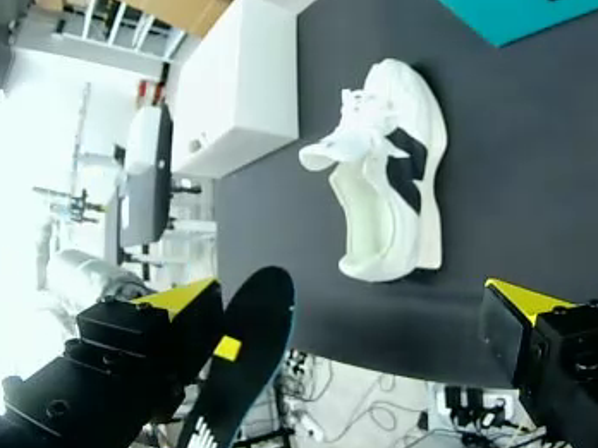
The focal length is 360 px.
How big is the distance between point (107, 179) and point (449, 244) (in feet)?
14.86

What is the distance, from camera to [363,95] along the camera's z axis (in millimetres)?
434

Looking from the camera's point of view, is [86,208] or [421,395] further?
[86,208]

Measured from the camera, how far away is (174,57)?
4810mm

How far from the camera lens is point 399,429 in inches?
54.43

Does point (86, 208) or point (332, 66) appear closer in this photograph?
point (332, 66)

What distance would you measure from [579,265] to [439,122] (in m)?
0.24

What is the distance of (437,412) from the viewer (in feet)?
3.66

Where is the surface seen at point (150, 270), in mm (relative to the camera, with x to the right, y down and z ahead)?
(-1837, 623, 4234)

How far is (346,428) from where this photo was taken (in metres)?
1.66

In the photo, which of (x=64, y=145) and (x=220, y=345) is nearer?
(x=220, y=345)

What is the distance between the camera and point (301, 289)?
66.4 cm

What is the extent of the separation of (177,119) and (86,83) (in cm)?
391.7

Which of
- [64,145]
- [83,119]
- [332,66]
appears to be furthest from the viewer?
[64,145]

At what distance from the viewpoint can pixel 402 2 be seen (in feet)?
1.56

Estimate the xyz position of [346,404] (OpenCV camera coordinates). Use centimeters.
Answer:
(19.9, 91.3, 165.7)

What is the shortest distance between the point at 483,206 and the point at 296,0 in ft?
7.91

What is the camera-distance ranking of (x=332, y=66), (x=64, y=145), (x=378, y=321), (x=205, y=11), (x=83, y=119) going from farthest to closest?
(x=64, y=145)
(x=83, y=119)
(x=205, y=11)
(x=332, y=66)
(x=378, y=321)

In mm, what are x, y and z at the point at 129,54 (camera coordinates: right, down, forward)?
(-2655, -2387, 4638)

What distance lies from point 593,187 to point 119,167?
3.74m

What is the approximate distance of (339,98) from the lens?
59.1 centimetres

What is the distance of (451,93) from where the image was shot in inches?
16.27

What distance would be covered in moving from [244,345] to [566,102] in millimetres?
420
